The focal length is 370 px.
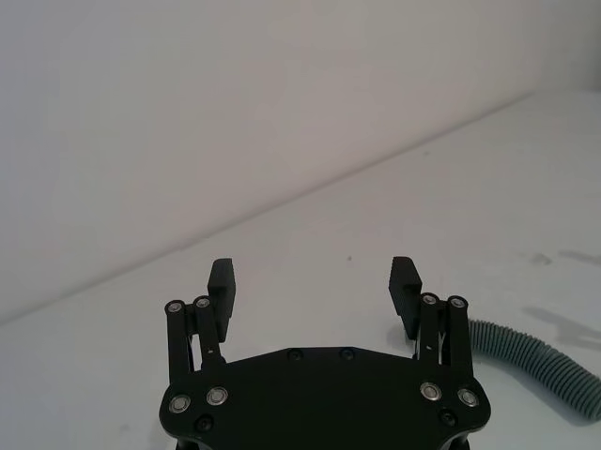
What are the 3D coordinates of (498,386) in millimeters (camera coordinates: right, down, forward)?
(151, 122, 277)

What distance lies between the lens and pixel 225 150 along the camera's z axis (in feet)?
1.621

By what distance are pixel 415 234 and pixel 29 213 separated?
442 millimetres

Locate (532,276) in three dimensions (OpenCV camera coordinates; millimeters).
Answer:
(234, 50, 368)

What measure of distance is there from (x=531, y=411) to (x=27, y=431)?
395 mm

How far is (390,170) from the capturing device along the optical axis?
2.024ft

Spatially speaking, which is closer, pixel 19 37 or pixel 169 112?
pixel 19 37

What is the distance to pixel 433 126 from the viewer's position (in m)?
0.679

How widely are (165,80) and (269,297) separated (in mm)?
273

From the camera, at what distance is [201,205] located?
1.653 feet

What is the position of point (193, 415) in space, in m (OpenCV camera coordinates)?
(-0.026, 0.047, 0.091)

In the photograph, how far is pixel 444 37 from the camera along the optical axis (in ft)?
1.974

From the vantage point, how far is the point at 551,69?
2.588ft

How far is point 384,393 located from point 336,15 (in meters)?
0.519

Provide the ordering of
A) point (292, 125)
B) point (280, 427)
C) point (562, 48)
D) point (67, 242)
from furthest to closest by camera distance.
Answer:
point (562, 48) → point (292, 125) → point (67, 242) → point (280, 427)

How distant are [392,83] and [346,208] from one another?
228 mm

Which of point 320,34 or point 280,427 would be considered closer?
point 280,427

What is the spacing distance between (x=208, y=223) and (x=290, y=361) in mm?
435

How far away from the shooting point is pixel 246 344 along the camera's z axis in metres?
0.345

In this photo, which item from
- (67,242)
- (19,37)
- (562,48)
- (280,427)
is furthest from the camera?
(562,48)

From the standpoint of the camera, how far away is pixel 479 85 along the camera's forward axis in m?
0.698

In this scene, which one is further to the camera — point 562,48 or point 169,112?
point 562,48

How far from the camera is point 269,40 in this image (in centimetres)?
47.0
